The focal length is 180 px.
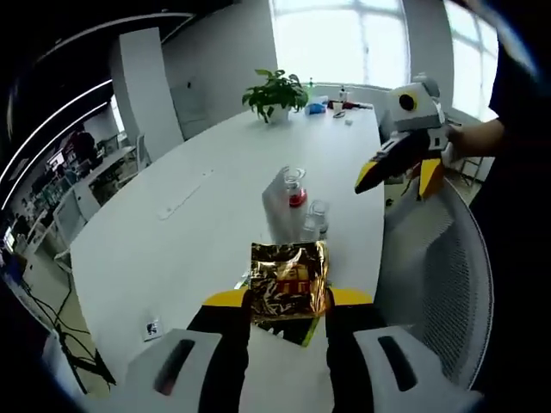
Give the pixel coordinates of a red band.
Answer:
(297, 200)

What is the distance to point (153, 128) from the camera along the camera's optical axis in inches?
84.78

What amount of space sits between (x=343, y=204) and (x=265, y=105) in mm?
808

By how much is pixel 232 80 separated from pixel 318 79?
1.347m

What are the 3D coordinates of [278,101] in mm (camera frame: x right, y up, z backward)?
(-2, 591, -909)

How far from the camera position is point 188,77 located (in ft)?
7.962

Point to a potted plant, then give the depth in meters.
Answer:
(275, 94), 0.875 meters

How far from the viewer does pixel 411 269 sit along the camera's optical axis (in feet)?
0.890

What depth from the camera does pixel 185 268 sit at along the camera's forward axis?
1.137ft

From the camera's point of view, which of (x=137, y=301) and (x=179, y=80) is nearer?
(x=137, y=301)

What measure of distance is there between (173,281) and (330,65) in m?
2.599

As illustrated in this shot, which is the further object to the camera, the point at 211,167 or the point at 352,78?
the point at 352,78

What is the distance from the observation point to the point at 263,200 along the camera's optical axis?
20.0cm

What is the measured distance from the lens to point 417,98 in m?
0.147

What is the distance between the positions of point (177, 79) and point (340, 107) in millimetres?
3279

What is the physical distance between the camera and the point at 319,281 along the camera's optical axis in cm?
11.5

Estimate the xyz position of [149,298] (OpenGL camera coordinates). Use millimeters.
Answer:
(-284, -201, -287)

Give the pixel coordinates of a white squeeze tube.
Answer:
(275, 206)

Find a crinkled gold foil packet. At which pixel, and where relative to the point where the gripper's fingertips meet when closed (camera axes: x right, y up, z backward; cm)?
(290, 280), offset (1.1, -0.1, 0.5)

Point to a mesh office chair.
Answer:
(448, 285)

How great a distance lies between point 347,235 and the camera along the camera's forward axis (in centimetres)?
36.5

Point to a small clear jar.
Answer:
[317, 215]

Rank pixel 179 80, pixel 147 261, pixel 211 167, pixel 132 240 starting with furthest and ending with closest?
pixel 179 80, pixel 211 167, pixel 132 240, pixel 147 261
